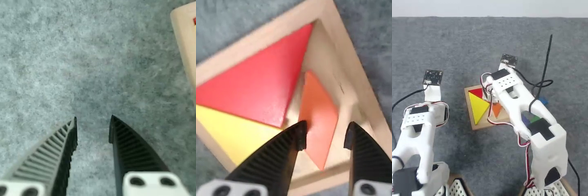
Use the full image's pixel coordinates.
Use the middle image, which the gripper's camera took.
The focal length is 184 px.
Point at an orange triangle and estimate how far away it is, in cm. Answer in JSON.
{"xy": [319, 116], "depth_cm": 12.7}
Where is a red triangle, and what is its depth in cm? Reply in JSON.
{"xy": [261, 92], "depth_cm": 12.2}
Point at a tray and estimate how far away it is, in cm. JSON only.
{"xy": [362, 93], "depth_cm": 11.2}
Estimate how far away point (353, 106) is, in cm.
12.3
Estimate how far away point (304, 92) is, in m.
0.121
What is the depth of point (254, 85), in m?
0.121
